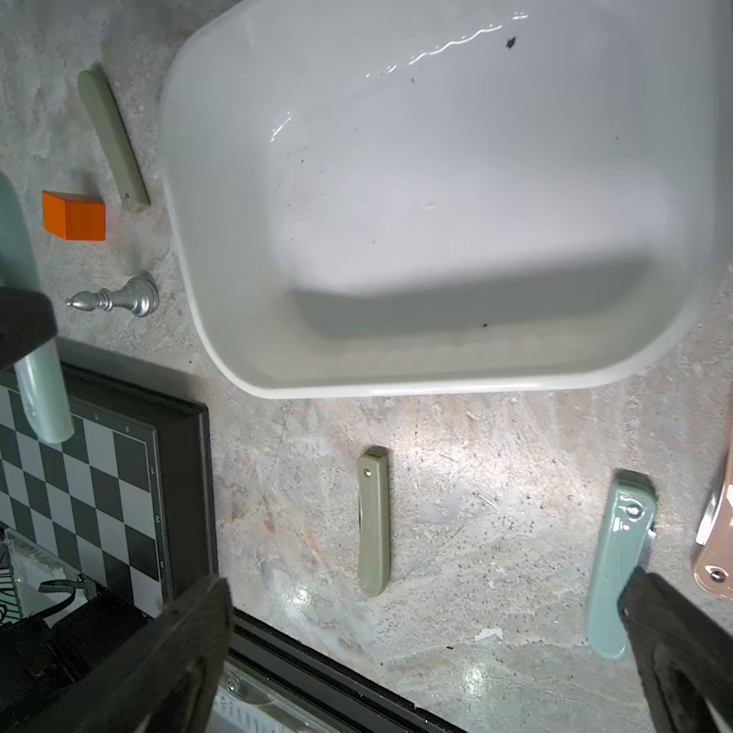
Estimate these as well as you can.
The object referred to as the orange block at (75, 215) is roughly 4.7 centimeters long.
